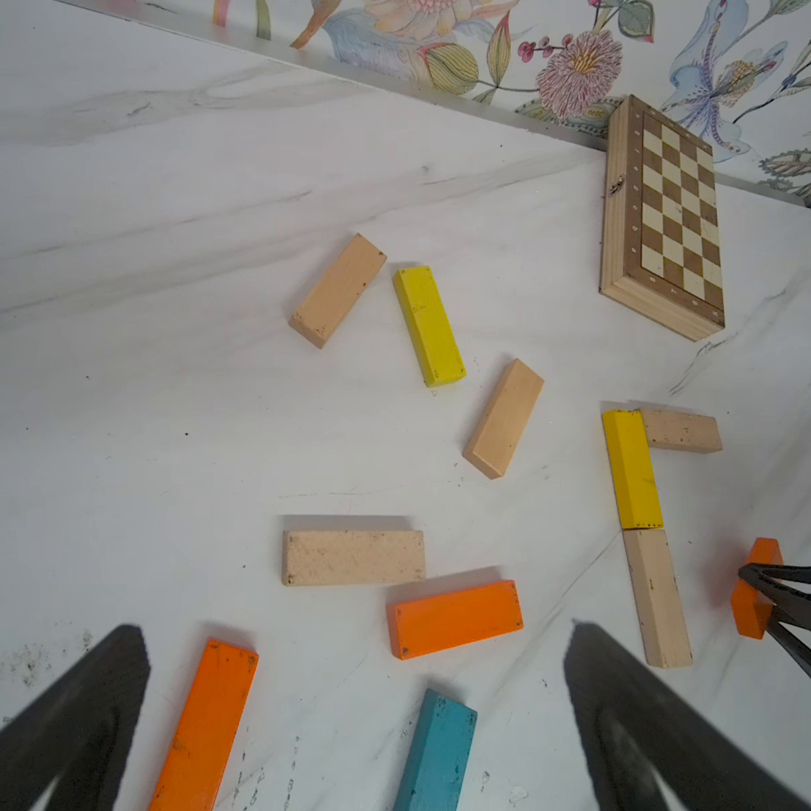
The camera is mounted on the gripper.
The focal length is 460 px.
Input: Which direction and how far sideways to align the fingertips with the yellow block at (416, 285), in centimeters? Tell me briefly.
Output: Best guess: 4.4 cm to the right.
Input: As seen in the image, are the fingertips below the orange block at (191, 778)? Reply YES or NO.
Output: NO.
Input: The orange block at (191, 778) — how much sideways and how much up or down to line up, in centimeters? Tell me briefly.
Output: Move 8.0 cm to the left and 16.5 cm down.
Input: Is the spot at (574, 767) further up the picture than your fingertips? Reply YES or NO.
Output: NO.
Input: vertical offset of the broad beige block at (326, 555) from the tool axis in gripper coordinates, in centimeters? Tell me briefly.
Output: The gripper should go 11.3 cm down.
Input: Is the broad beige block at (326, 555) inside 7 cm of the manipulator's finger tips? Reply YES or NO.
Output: NO
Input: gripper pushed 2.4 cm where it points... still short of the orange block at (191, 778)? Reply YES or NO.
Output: YES
